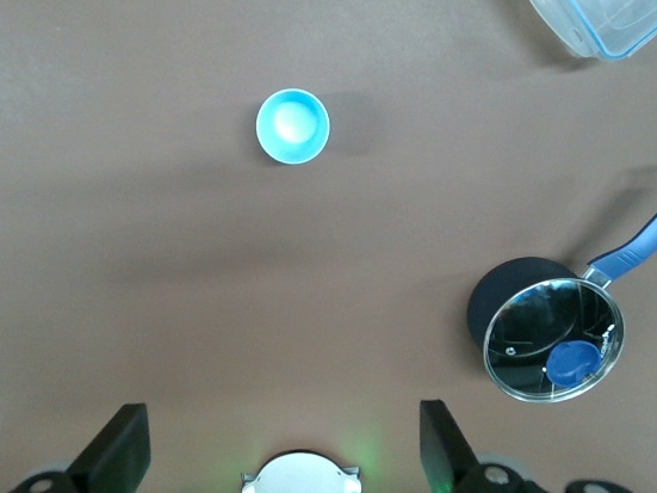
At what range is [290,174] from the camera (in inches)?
22.75

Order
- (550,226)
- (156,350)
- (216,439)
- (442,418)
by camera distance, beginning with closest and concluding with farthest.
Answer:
(442,418)
(550,226)
(156,350)
(216,439)

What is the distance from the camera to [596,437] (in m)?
0.722

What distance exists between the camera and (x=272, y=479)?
2.262 feet

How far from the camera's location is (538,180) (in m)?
0.587

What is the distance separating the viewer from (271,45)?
528 millimetres

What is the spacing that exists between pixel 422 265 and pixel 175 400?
413 mm

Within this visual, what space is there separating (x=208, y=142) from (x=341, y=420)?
44.8 centimetres

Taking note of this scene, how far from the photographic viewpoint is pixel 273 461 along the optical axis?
0.717 m

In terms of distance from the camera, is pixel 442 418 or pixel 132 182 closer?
pixel 442 418

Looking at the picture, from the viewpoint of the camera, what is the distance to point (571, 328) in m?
0.585

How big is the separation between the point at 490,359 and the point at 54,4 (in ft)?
2.184

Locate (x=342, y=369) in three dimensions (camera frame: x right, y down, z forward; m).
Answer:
(0.020, 0.178, 0.672)

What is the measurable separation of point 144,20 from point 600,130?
1.831ft

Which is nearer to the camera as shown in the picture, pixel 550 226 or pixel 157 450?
pixel 550 226

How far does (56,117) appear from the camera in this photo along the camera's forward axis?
1.794ft

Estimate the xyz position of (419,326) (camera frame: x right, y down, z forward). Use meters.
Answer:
(0.127, 0.112, 0.652)

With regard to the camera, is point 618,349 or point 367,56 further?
point 618,349

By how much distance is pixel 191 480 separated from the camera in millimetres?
736

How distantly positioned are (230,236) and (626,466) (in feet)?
2.341

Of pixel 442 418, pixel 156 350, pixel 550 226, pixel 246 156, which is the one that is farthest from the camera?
pixel 156 350

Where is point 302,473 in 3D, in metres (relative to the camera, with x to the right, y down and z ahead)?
(-0.039, 0.336, 0.685)

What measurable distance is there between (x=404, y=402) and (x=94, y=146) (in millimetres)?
555
